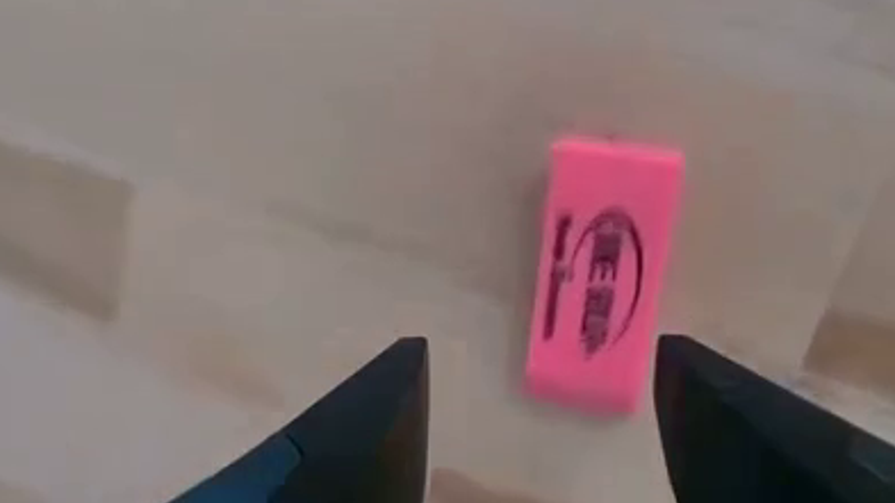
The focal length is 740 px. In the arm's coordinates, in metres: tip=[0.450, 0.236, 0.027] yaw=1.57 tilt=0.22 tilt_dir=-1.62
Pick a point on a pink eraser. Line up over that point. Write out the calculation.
Pink eraser: pixel (616, 180)
Going straight down, the gripper lands at: (569, 302)
Error right in the picture ≈ 0.006 m
Error up in the picture ≈ 0.022 m
Picture right, in the arm's axes = (cos(yaw), sin(yaw)) = (cos(1.57), sin(1.57)) = (0.001, 1.000)
Picture up, in the arm's axes = (-sin(yaw), cos(yaw)) = (-1.000, 0.001)
Move = error right × picture right + error up × picture up = 0.006 × (0.001, 1.000) + 0.022 × (-1.000, 0.001) = (-0.022, 0.006) m
Goal = tip + move = (0.450, 0.236) + (-0.022, 0.006) = (0.428, 0.242) m
Length of the move = √((-0.022)² + 0.006²) = 0.023 m
Lined up before moving (within 0.02 m)? 0.023 ≥ 0.02, so no
